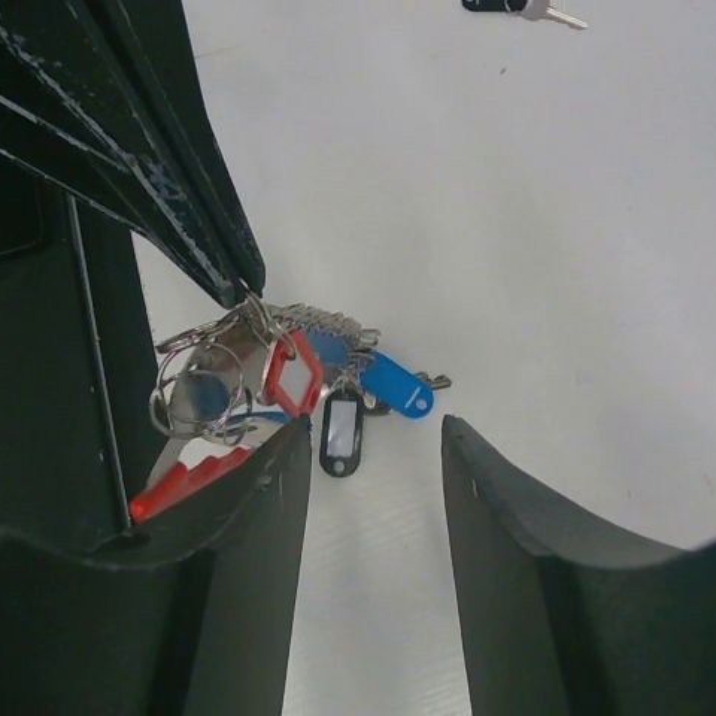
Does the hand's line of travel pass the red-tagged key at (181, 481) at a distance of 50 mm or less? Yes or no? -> No.
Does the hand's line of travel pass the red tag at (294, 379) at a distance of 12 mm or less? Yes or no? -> No.
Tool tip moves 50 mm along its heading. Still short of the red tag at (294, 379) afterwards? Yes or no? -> No.
